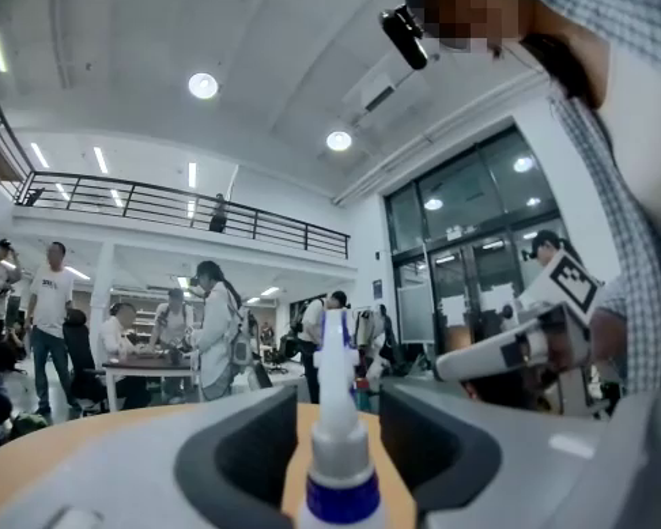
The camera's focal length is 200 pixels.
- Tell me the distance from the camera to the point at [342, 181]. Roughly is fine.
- 15 feet
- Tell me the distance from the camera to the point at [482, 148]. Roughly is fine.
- 9 feet
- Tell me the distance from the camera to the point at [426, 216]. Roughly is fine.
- 11 feet
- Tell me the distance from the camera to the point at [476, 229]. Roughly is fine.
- 8 feet
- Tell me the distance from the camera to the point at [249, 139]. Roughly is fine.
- 11 feet
